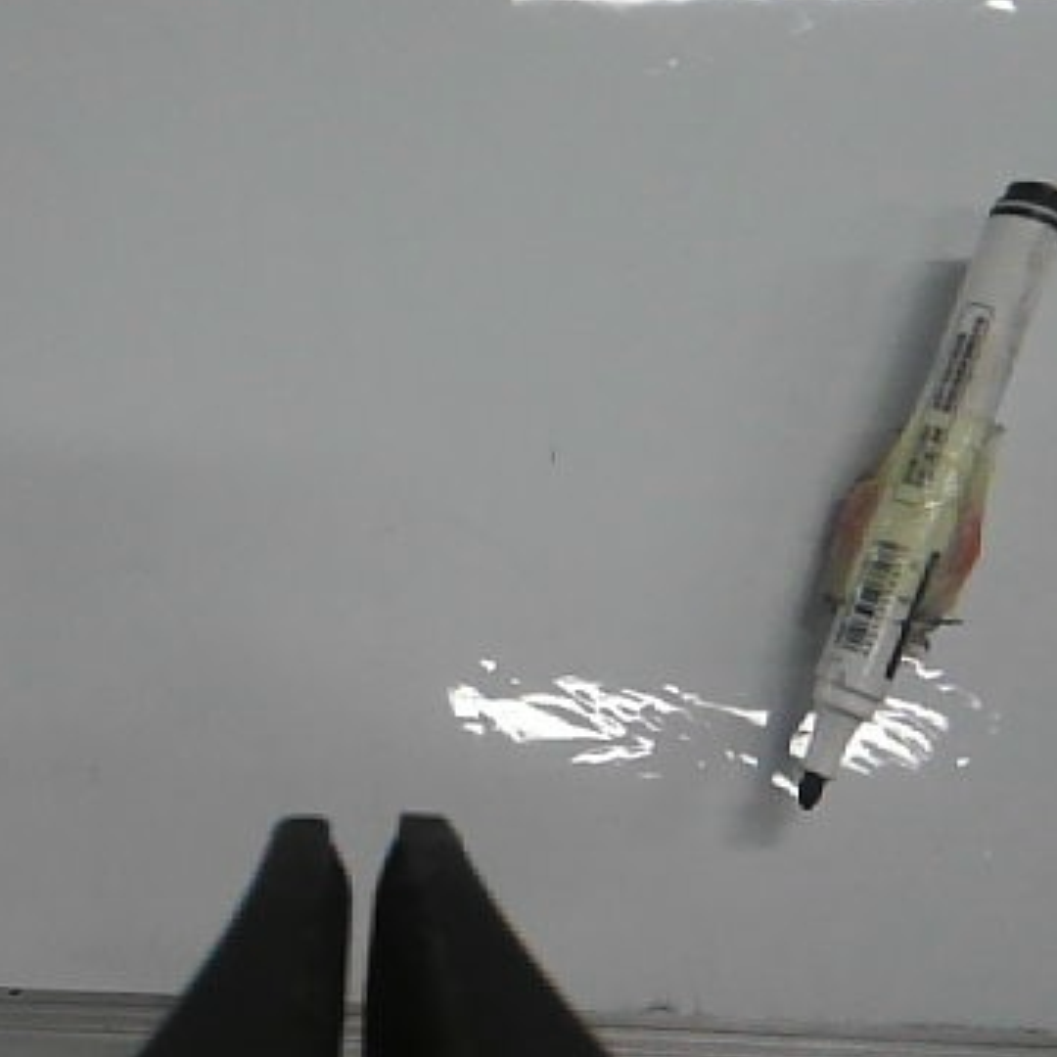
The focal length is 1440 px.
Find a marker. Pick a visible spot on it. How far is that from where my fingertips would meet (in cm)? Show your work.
Where the fingertips would meet: pixel (358, 922), depth ≈ 11.6 cm
Marker: pixel (905, 541), depth ≈ 29.6 cm
Ahead = object depth - fingertip depth = 29.6 - 11.6 = 18.0 cm
Right of the fingertips ≈ 11.1 cm
Down from the fingertips ≈ -2.7 cm
Total distance = √(ahead² + right² + down²) = √(18.0² + 11.1² + (-2.7)²) = 21.3 cm
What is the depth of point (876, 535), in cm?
29.9
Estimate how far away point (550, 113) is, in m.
0.327
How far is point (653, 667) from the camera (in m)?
0.320
